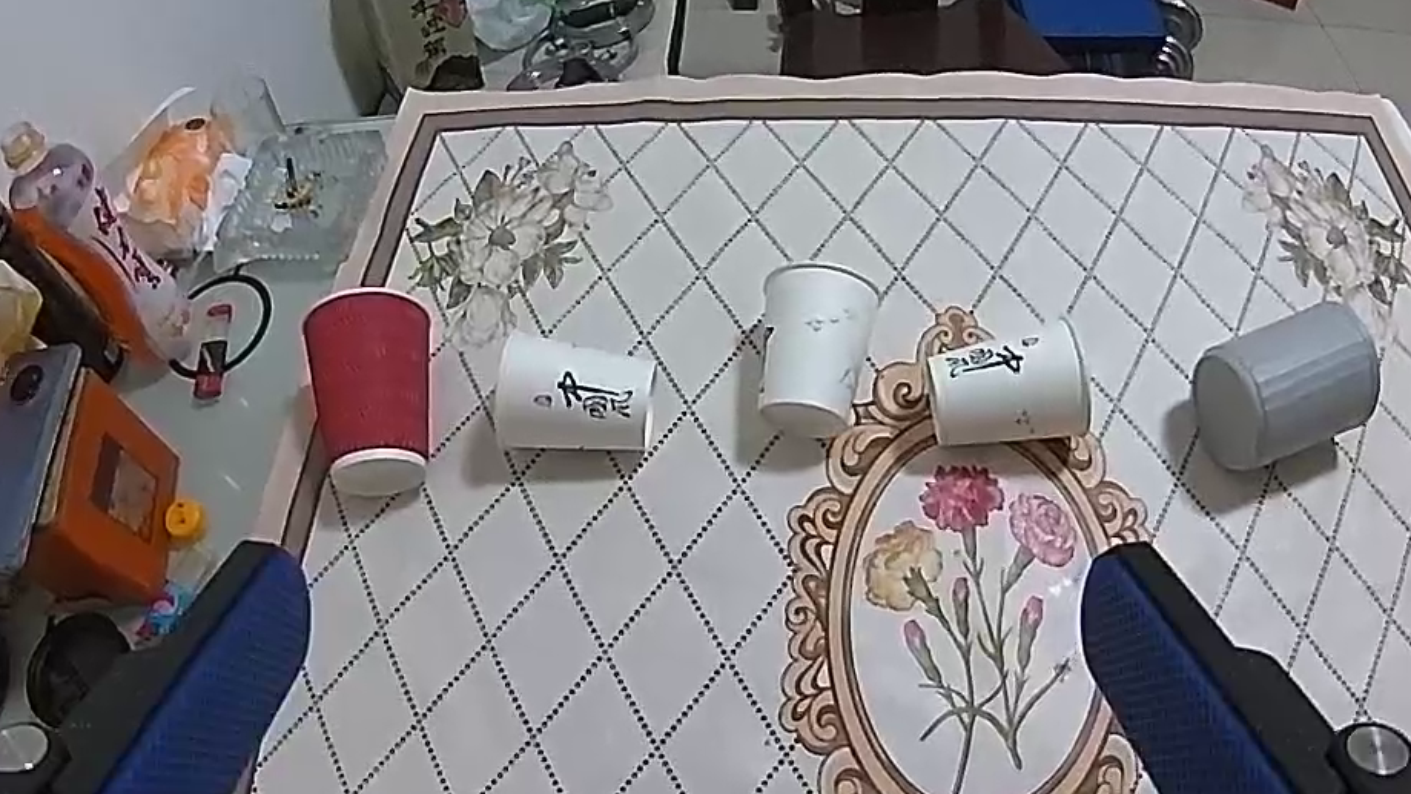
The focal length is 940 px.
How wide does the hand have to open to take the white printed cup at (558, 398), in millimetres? Approximately 57 millimetres.
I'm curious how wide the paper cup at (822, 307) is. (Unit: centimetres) Close to 5.8 centimetres.
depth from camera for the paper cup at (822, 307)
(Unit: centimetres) Around 53.4 centimetres.
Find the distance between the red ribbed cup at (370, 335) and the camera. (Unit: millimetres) Depth: 544 millimetres.
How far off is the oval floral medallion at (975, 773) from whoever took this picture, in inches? The oval floral medallion at (975, 773) sits about 16.3 inches away.
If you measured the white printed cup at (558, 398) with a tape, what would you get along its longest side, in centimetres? I'd say 8.8 centimetres.
